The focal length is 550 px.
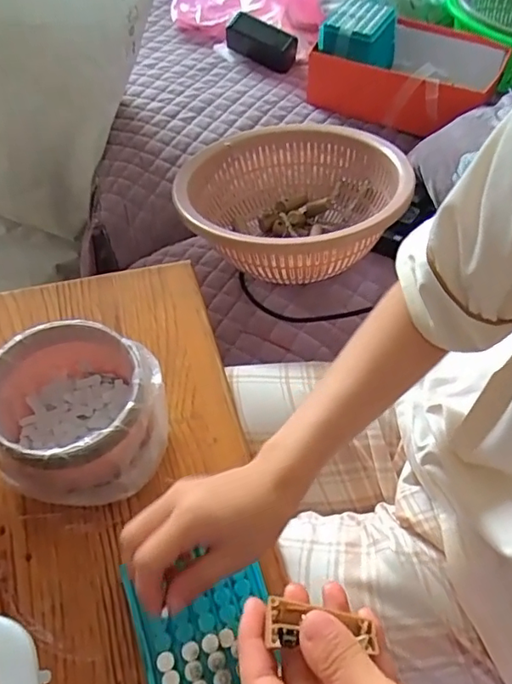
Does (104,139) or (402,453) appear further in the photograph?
(104,139)

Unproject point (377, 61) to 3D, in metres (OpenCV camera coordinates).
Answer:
(0.196, -0.452, 0.855)

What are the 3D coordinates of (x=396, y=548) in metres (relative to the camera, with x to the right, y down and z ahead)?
(0.113, 0.164, 0.441)

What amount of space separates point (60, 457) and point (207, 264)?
39.3 centimetres

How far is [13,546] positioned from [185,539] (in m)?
0.17

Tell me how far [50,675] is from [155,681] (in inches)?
2.90

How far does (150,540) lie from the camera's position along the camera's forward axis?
331 millimetres

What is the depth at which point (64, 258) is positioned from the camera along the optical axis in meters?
1.07

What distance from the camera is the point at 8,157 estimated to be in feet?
2.59

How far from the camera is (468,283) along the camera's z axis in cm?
35.6

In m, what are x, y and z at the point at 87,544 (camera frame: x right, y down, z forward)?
(-0.128, 0.153, 0.432)

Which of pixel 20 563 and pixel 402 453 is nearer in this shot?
pixel 20 563

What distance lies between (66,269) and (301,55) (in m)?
0.59

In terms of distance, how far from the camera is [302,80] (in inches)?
36.96

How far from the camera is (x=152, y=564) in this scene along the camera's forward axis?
330 mm

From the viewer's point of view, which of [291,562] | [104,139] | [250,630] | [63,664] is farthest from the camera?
[104,139]

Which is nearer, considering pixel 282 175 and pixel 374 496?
pixel 374 496

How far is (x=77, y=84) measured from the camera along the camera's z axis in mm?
765

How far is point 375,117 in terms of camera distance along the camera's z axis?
827 millimetres

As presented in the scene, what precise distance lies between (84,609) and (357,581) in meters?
0.20

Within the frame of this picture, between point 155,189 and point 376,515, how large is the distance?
558 millimetres

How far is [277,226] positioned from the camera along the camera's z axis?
2.428ft

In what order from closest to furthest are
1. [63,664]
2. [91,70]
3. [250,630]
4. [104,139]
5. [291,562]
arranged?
[250,630]
[63,664]
[291,562]
[91,70]
[104,139]
